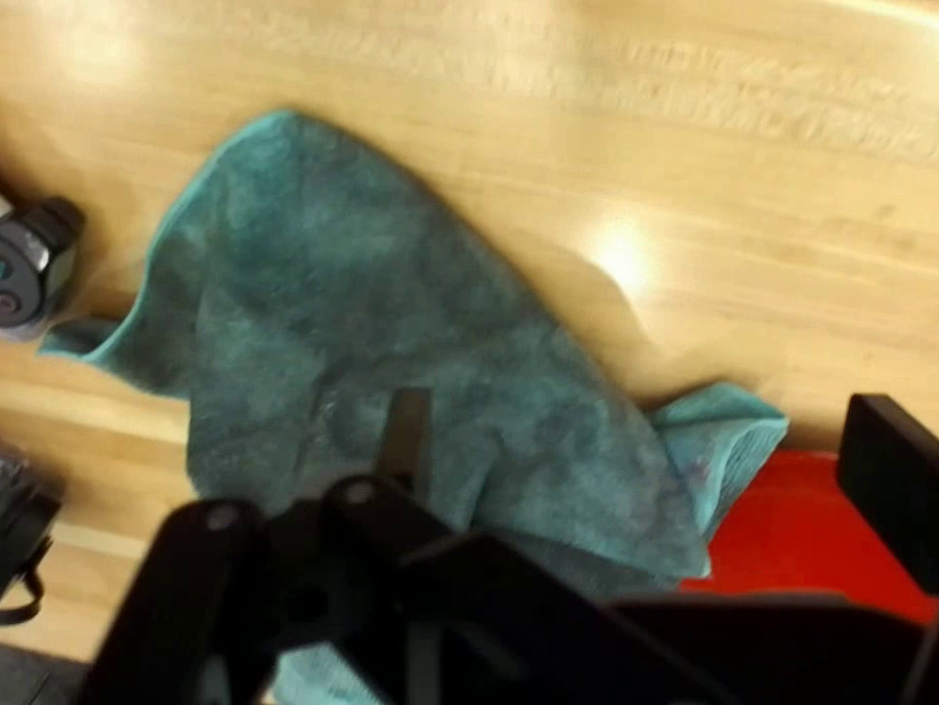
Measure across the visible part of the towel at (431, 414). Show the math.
Actual size ≈ 27.6 cm
Edge pixels: (155, 236), (683, 577)
Apparent size = sqrt((683 - 155)^2 + (577 - 236)^2) = 629 px
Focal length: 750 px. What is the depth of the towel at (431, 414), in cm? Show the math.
Distance = focal length * actual size / apparent size = 750 * 27.6 / 629 = 32.9 cm
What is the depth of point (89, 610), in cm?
56.5
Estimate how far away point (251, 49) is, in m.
0.295
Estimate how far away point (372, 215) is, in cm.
30.6
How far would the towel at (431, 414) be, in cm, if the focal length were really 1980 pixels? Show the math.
Distance = focal length * actual size / apparent size = 1980 * 27.6 / 629 = 86.9 cm
